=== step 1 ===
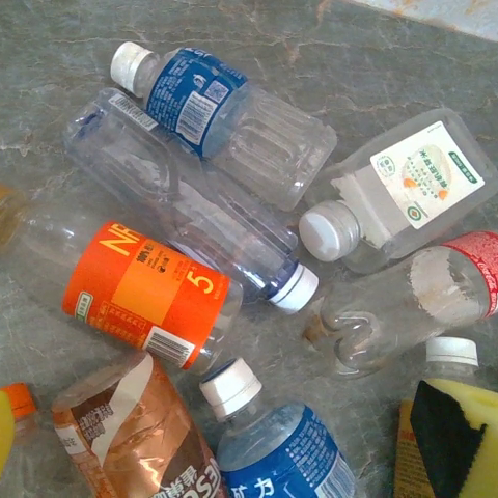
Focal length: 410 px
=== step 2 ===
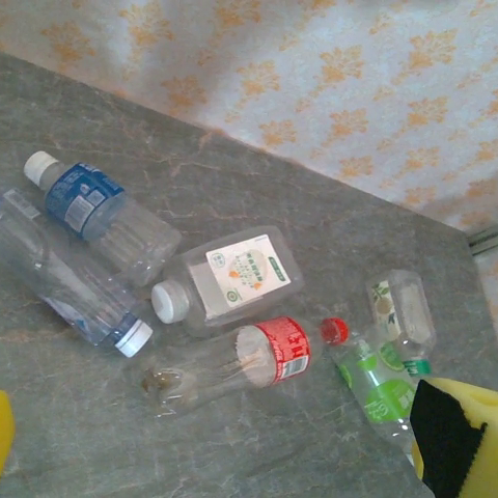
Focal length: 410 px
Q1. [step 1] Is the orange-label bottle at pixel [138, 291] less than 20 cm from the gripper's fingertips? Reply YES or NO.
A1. YES

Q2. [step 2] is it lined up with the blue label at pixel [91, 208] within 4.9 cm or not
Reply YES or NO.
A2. NO

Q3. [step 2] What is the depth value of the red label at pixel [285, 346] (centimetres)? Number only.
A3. 39.3

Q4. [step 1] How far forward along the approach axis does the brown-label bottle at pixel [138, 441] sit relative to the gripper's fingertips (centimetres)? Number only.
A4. 5.8

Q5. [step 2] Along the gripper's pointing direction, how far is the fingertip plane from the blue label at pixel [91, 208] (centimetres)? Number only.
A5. 26.9

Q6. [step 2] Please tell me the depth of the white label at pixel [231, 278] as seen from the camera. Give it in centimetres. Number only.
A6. 40.9

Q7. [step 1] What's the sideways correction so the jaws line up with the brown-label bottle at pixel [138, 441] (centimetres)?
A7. 3.2 left

